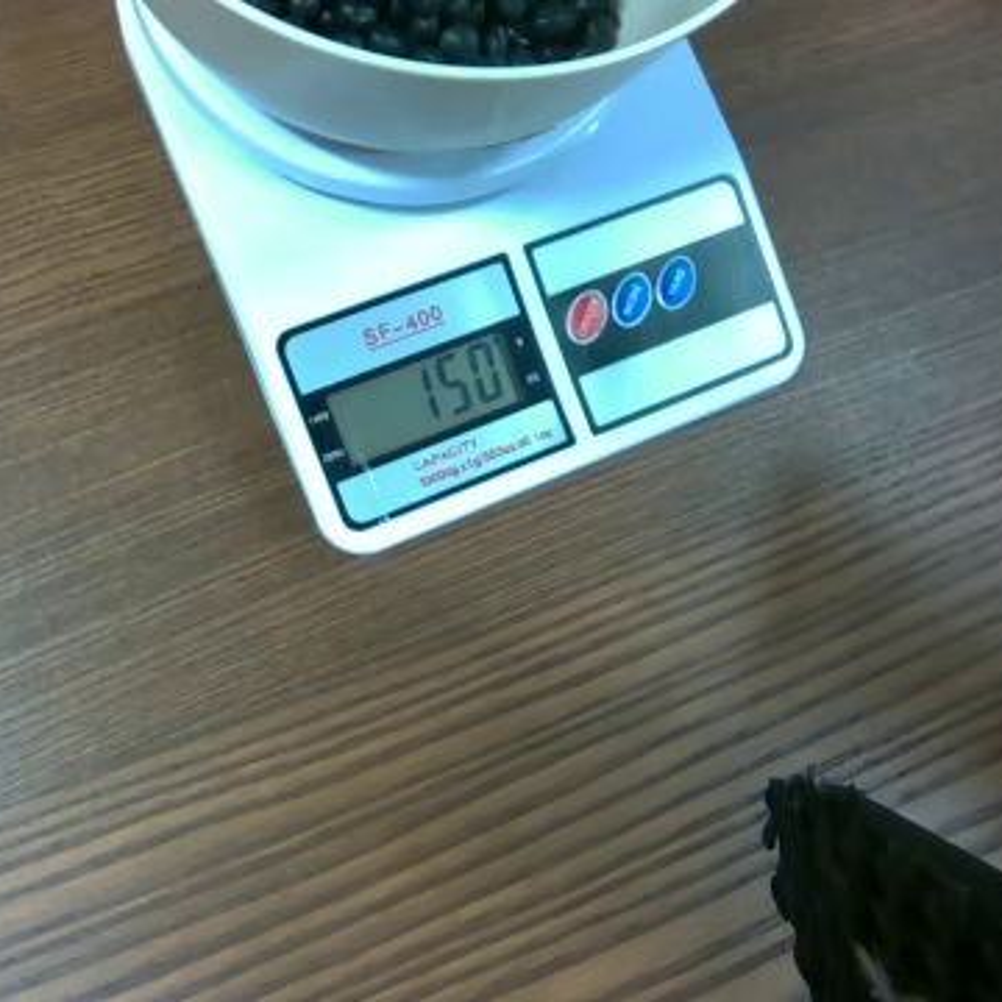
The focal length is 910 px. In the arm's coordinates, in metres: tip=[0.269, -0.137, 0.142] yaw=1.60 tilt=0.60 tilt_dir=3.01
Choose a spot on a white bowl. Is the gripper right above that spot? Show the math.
White bowl: pixel (379, 101)
Spot straight below the gripper: (311, 700)
Offset right in the picture ≈ 0.008 m
Offset up in the picture ≈ 0.121 m
Picture right, in the arm's axes = (cos(yaw), sin(yaw)) = (cos(1.60), sin(1.60)) = (-0.029, 1.000)
Picture up, in the arm's axes = (-sin(yaw), cos(yaw)) = (-1.000, -0.029)
Move = offset right × picture right + offset up × picture up = 0.008 × (-0.029, 1.000) + 0.121 × (-1.000, -0.029) = (-0.121, 0.004) m
Target = tip + move = (0.269, -0.137) + (-0.121, 0.004) = (0.148, -0.133) m
Distance to move = √((-0.121)² + 0.004²) = 0.121 m
Lined up (within 0.02 m)? 0.121 ≥ 0.02, so no
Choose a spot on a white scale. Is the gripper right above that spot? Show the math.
White scale: pixel (516, 304)
Spot straight below the gripper: (311, 700)
Offset right in the picture ≈ 0.052 m
Offset up in the picture ≈ 0.107 m
Picture right, in the arm's axes = (cos(yaw), sin(yaw)) = (cos(1.60), sin(1.60)) = (-0.029, 1.000)
Picture up, in the arm's axes = (-sin(yaw), cos(yaw)) = (-1.000, -0.029)
Move = offset right × picture right + offset up × picture up = 0.052 × (-0.029, 1.000) + 0.107 × (-1.000, -0.029) = (-0.109, 0.049) m
Target = tip + move = (0.269, -0.137) + (-0.109, 0.049) = (0.160, -0.088) m
Distance to move = √((-0.109)² + 0.049²) = 0.120 m
Lined up (within 0.02 m)? 0.120 ≥ 0.02, so no
